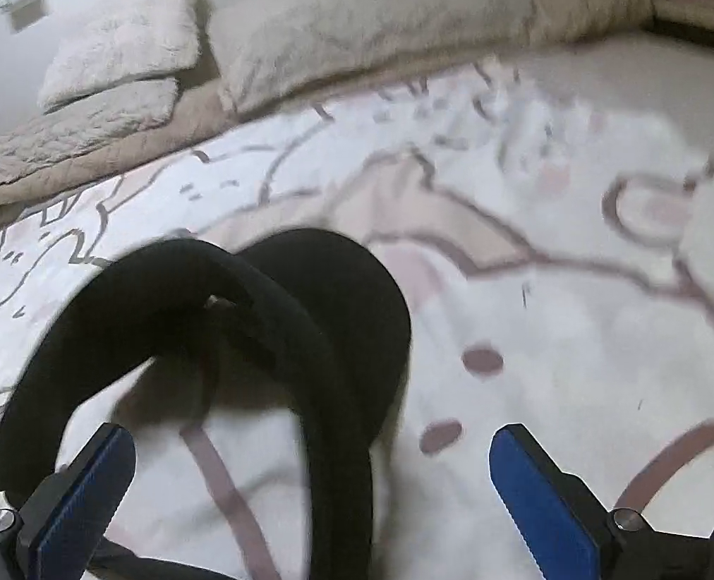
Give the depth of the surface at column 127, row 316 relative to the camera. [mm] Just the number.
194
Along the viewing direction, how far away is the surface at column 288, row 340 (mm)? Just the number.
137
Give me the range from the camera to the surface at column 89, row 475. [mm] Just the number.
73
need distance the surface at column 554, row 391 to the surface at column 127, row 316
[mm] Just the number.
203
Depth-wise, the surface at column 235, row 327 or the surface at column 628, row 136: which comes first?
surface at column 235, row 327
